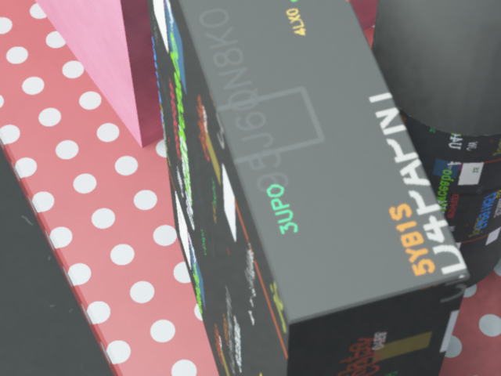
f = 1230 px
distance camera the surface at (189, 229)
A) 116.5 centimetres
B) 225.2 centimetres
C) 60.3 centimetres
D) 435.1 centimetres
C
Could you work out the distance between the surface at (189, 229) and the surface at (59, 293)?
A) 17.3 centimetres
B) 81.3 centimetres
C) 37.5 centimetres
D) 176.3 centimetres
B
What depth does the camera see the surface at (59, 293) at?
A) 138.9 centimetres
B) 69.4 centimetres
A
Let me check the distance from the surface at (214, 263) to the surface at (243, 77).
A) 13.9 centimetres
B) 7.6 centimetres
A
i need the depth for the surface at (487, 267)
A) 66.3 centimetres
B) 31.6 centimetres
A
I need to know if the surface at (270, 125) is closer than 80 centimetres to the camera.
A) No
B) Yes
B
